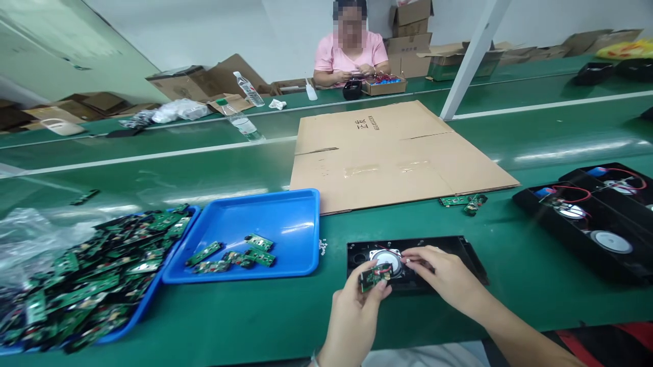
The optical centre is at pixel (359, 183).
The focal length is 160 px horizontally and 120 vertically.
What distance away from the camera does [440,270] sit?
0.217 meters

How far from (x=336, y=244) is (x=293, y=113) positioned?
103.6 cm

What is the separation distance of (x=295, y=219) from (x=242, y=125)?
556mm

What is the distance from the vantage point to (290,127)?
1339mm

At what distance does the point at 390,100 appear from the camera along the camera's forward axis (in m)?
1.084

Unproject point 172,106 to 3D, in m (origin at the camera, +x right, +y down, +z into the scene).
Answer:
(-1.162, -0.631, 0.994)

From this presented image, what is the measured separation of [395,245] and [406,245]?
0.026 metres

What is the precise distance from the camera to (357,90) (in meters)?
0.945

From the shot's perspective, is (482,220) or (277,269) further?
(482,220)

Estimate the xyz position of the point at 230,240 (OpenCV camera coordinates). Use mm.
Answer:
(-329, 196, 411)

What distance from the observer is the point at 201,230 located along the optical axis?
1.385 ft

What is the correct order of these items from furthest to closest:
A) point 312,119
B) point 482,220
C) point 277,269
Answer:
point 312,119
point 482,220
point 277,269

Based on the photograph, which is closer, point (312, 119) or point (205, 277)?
point (205, 277)

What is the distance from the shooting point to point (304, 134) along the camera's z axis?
27.61 inches

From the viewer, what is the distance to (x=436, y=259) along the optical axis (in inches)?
8.80

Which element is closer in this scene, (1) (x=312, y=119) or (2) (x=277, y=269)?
(2) (x=277, y=269)

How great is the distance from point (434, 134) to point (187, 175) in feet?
3.190

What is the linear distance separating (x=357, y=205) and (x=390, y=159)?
0.786ft

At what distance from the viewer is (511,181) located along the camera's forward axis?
1.418 ft

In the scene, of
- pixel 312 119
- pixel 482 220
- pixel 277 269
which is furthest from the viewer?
pixel 312 119

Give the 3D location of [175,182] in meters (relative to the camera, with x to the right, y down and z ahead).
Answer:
(-0.694, -0.002, 0.606)

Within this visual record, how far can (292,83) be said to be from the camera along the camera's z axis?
1938 millimetres

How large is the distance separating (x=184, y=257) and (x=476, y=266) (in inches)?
24.57
